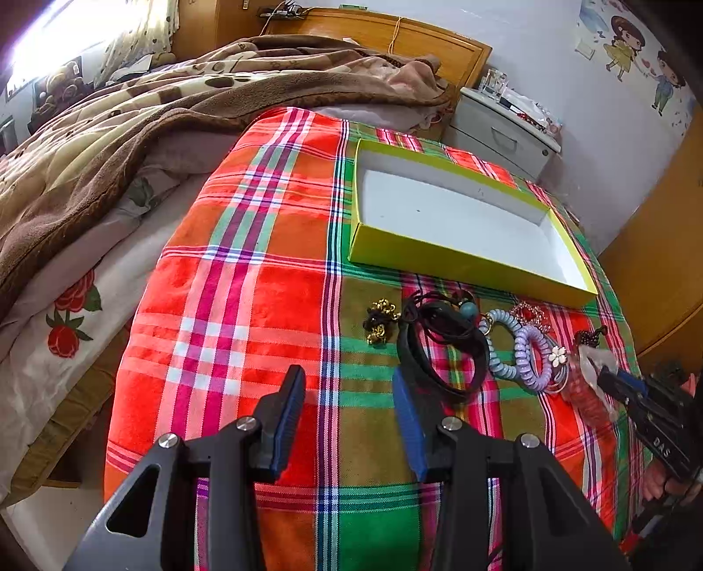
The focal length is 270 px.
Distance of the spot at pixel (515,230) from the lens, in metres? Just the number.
0.270

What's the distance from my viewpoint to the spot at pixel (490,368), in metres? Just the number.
0.161

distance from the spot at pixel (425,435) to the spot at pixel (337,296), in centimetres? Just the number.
10.8

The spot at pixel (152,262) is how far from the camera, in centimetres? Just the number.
29.4

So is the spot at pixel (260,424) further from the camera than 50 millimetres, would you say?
yes

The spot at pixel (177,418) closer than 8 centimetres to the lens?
no

